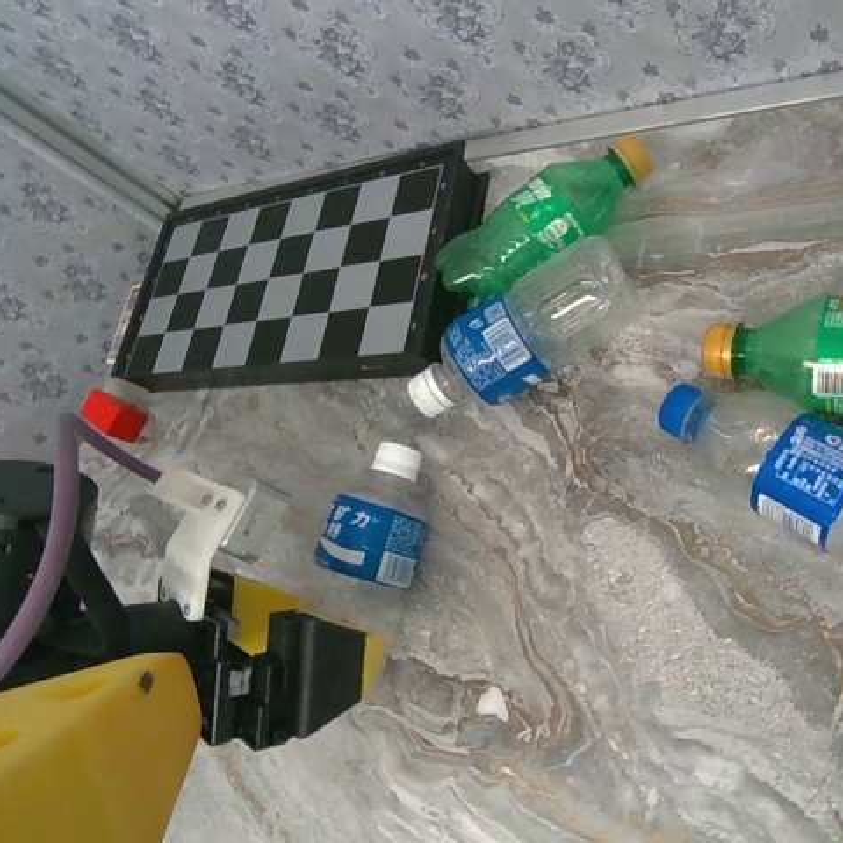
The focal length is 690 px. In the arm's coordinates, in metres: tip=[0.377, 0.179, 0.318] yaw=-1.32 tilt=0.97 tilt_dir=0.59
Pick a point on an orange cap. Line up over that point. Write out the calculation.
Orange cap: at (720, 334)
Going straight down, the gripper lands at: (799, 723)
Error right in the picture ~ -0.001 m
Error up in the picture ~ 0.195 m
Picture right, in the arm's axes = (cos(yaw), sin(yaw)) = (cos(-1.32), sin(-1.32)) = (0.248, -0.969)
Picture up, in the arm's axes = (-sin(yaw), cos(yaw)) = (0.969, 0.248)
Move = error right * picture right + error up * picture up = -0.001 * (0.248, -0.969) + 0.195 * (0.969, 0.248) = (0.189, 0.049) m
Target = tip + move = (0.377, 0.179) + (0.189, 0.049) = (0.566, 0.228) m
Length of the move = sqrt(0.189**2 + 0.049**2) = 0.195 m
Lined up before moving (within 0.02 m)? 0.195 >= 0.02, so no
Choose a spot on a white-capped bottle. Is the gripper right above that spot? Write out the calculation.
White-capped bottle: at (373, 536)
Going straight down, the gripper lands at: (799, 723)
Error right in the picture ~ -0.222 m
Error up in the picture ~ 0.110 m
Picture right, in the arm's axes = (cos(yaw), sin(yaw)) = (cos(-1.32), sin(-1.32)) = (0.248, -0.969)
Picture up, in the arm's axes = (-sin(yaw), cos(yaw)) = (0.969, 0.248)
Move = error right * picture right + error up * picture up = -0.222 * (0.248, -0.969) + 0.110 * (0.969, 0.248) = (0.052, 0.242) m
Target = tip + move = (0.377, 0.179) + (0.052, 0.242) = (0.429, 0.421) m
Length of the move = sqrt(0.052**2 + 0.242**2) = 0.248 m
Lined up (within 0.02 m)? 0.248 >= 0.02, so no
